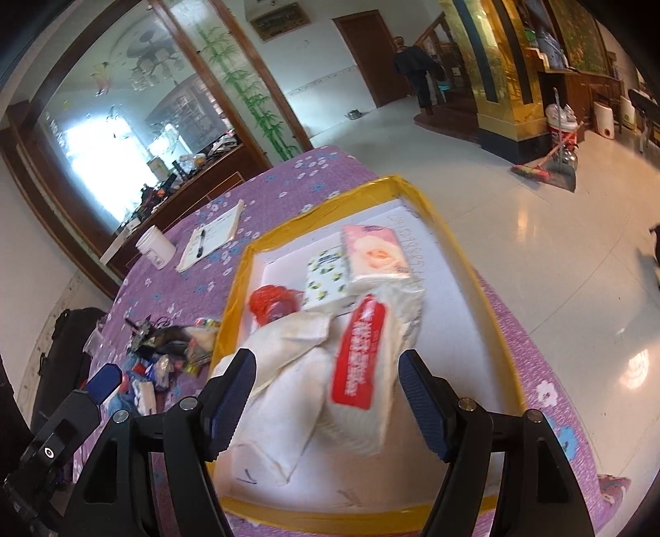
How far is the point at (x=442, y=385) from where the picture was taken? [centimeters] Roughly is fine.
Depth: 8 centimeters.

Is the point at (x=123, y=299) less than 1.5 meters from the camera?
yep

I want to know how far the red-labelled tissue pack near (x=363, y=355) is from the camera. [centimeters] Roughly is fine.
The depth is 16 centimeters.

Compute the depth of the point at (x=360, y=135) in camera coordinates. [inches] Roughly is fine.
It's about 117 inches away.

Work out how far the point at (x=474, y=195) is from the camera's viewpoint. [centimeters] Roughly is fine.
The depth is 136 centimeters.

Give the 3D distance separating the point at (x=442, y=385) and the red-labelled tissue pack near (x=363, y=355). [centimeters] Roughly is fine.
Straight line: 8 centimeters.

